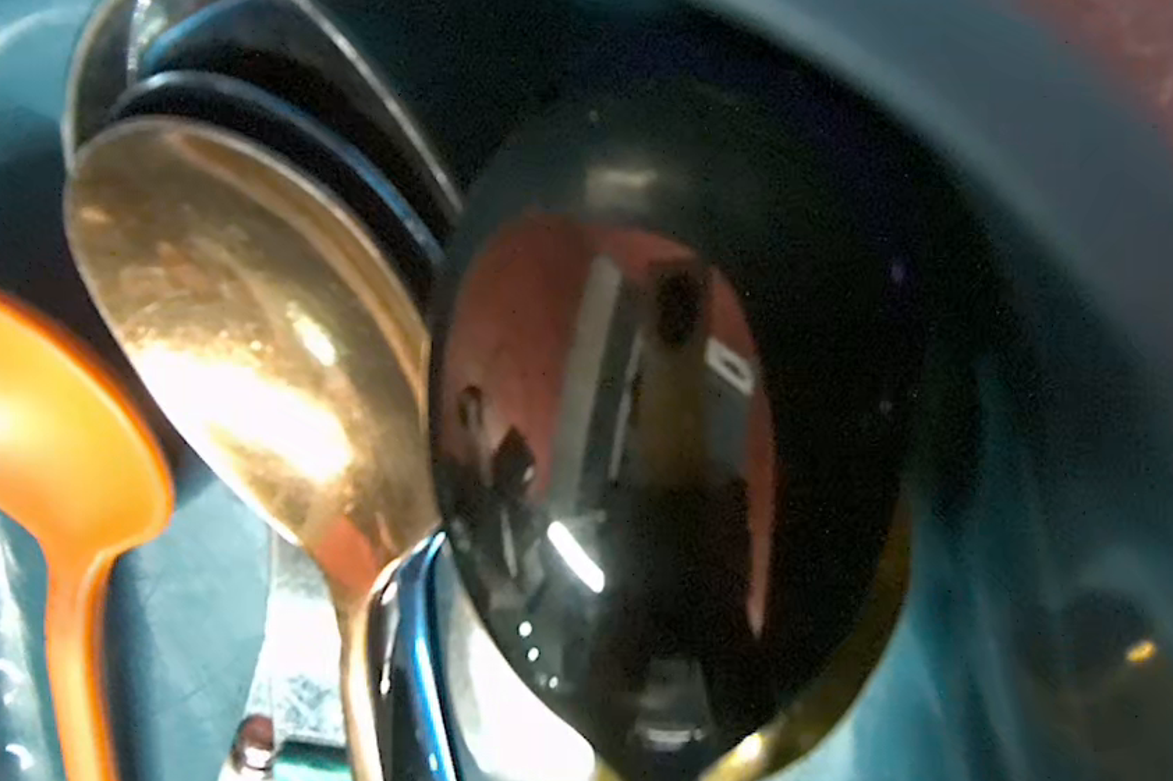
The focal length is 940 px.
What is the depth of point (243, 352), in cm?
9.0
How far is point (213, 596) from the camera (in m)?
0.138
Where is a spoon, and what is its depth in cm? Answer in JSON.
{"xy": [255, 306], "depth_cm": 8.7}
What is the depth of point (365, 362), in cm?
8.9
